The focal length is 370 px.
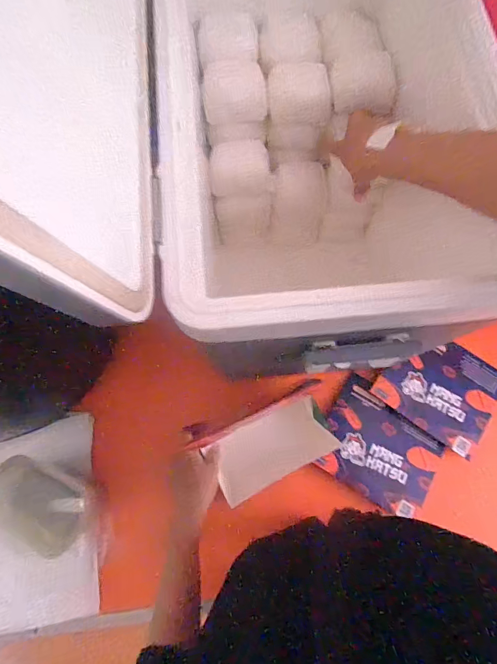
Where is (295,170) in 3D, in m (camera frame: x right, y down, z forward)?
(0.067, -0.232, 0.529)

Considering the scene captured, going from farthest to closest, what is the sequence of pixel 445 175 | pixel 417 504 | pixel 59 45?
pixel 417 504 > pixel 445 175 > pixel 59 45

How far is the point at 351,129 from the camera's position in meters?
0.459

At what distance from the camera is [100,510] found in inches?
21.38

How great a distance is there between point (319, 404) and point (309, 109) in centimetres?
41.5

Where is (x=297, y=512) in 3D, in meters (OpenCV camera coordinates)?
(0.069, 0.255, 0.524)

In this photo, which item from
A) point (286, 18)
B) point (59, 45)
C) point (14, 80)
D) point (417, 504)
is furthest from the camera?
point (417, 504)

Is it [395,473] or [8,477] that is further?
[395,473]

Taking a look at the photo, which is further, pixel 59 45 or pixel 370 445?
pixel 370 445

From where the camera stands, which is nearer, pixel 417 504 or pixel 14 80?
pixel 14 80

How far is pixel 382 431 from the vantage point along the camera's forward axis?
57.3cm

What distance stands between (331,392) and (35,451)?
0.440 metres

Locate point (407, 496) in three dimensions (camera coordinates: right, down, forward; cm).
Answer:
(23.2, 24.0, 53.9)

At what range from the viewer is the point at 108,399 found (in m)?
0.594

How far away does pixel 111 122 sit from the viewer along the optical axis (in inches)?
11.16

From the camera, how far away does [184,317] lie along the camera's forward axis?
274 millimetres

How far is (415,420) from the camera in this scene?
0.575m

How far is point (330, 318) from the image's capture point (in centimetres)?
31.5

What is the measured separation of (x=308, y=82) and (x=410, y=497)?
23.05 inches

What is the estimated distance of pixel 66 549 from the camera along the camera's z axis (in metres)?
0.518

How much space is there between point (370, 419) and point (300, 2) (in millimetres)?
579

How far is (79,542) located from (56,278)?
1.637 feet

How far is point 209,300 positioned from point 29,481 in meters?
0.421
